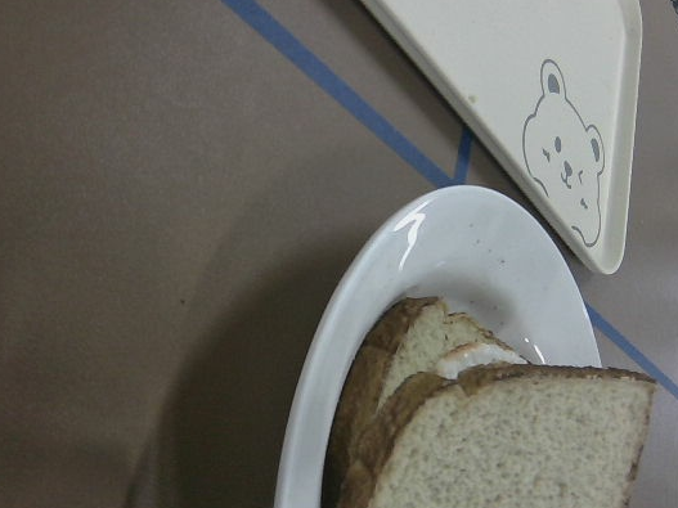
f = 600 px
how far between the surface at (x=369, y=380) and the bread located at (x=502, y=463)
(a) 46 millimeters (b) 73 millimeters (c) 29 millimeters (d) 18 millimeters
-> (a)
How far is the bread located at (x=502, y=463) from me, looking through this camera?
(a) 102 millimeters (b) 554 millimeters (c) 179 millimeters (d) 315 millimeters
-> (c)
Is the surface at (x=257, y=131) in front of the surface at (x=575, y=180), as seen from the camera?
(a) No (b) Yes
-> (b)
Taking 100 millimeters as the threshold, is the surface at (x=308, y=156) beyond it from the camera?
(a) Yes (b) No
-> (a)
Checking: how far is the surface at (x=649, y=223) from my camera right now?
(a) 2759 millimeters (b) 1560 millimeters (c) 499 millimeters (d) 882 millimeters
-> (c)
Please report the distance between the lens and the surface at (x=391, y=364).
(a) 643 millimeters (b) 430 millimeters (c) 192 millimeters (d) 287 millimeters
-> (c)
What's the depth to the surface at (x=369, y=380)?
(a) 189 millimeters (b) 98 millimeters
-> (a)
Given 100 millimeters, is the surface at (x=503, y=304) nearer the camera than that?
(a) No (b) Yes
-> (a)
